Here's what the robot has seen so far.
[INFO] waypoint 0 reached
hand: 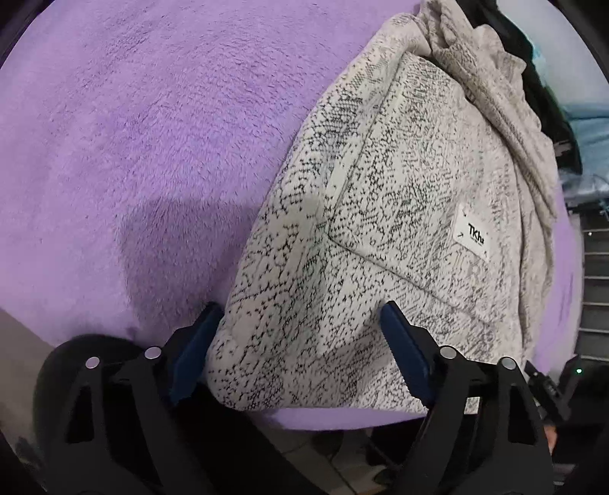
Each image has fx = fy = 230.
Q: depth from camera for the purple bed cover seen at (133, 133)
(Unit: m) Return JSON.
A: {"value_m": 0.077}
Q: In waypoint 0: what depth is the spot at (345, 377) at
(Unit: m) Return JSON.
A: {"value_m": 0.109}
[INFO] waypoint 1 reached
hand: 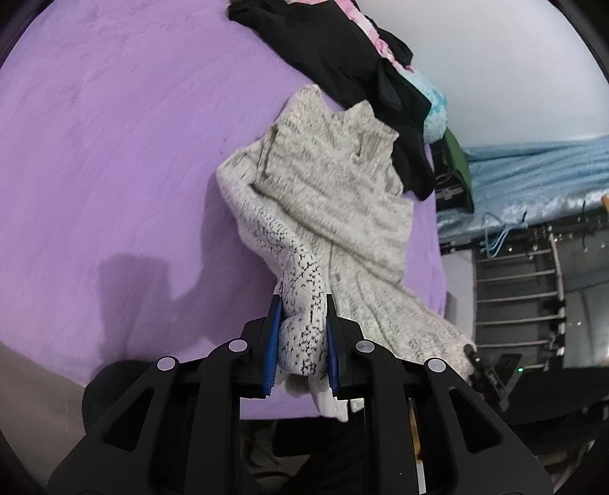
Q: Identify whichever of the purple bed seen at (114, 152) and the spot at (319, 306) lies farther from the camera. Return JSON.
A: {"value": "purple bed seen at (114, 152)"}
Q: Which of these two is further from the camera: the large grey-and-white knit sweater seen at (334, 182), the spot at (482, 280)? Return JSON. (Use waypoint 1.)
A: {"value": "spot at (482, 280)"}
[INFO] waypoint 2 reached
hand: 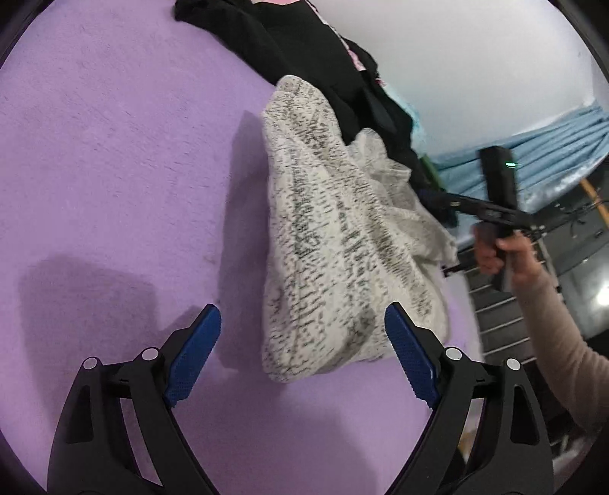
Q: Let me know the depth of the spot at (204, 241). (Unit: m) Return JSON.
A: {"value_m": 0.154}
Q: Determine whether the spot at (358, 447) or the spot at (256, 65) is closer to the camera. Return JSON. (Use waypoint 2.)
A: {"value": "spot at (358, 447)"}
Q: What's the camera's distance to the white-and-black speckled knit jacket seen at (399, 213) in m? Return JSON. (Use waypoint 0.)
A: {"value_m": 0.117}
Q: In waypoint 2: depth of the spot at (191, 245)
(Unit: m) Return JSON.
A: {"value_m": 0.146}
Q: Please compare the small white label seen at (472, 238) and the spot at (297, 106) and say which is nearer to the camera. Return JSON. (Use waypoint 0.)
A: {"value": "spot at (297, 106)"}
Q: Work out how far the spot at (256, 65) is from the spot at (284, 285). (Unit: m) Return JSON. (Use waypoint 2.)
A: {"value_m": 0.374}
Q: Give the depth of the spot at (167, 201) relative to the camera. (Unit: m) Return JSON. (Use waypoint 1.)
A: {"value_m": 0.271}
